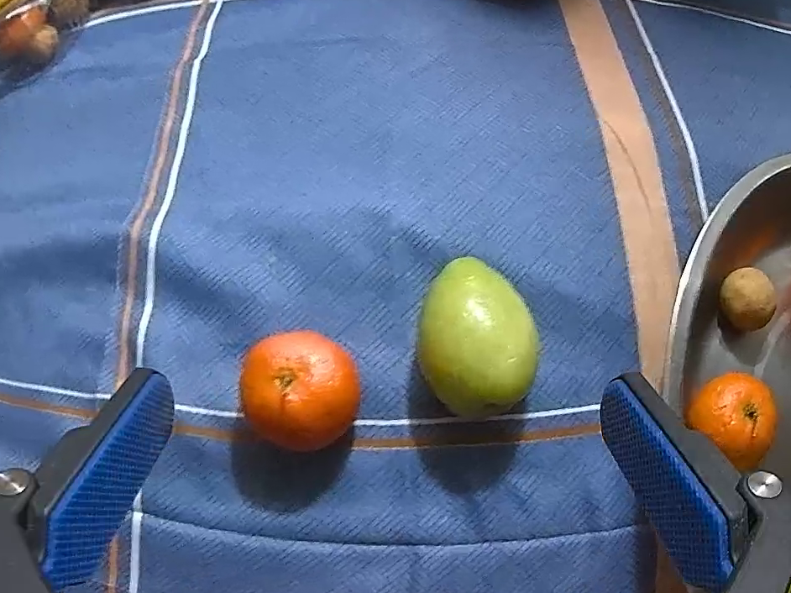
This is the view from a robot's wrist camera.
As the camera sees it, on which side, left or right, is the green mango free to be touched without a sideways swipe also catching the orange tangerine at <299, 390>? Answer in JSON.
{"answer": "right"}
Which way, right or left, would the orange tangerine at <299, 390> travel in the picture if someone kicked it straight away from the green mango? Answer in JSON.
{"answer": "left"}
